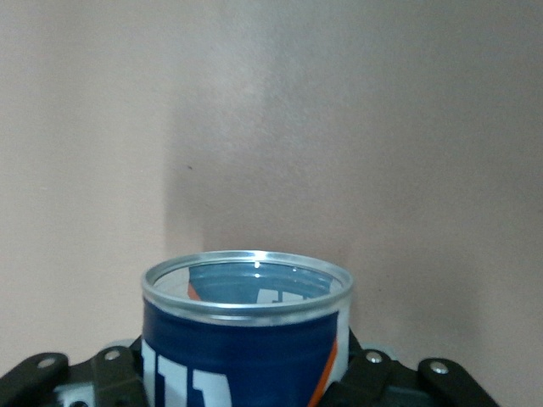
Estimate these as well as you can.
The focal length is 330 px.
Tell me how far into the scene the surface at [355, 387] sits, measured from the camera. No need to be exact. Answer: Approx. 0.09 meters
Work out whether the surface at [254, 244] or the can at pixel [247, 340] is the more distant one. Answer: The surface at [254, 244]
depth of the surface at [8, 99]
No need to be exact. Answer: Approx. 0.19 meters
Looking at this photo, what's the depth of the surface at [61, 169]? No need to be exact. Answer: Approx. 0.19 meters
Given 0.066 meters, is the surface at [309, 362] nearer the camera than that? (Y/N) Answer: N
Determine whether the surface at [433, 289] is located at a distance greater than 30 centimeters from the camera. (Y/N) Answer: N
